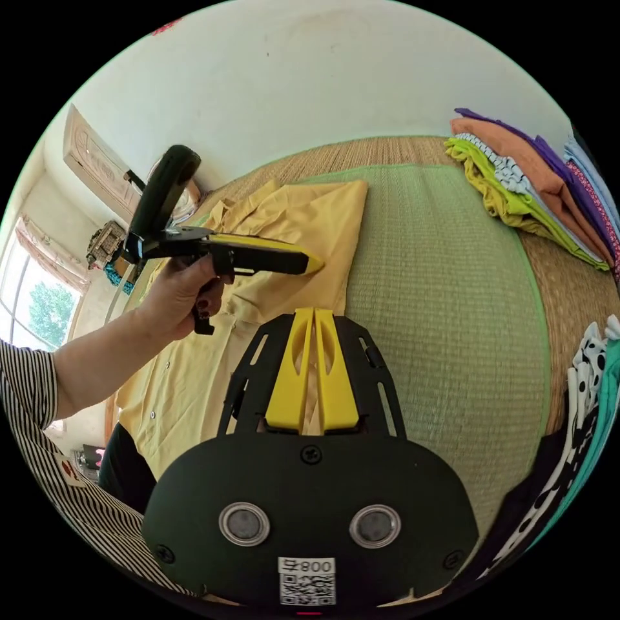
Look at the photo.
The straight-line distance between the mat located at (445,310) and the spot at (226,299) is 32.9 centimeters.
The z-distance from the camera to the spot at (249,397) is 6.5 centimeters.
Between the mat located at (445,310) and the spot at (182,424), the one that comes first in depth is the mat located at (445,310).
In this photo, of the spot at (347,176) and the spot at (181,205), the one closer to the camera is the spot at (347,176).
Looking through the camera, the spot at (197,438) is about 21.4 centimeters away.
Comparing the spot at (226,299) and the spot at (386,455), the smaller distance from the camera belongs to the spot at (386,455).
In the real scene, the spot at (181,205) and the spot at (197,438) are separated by 117.6 centimeters, point to point.
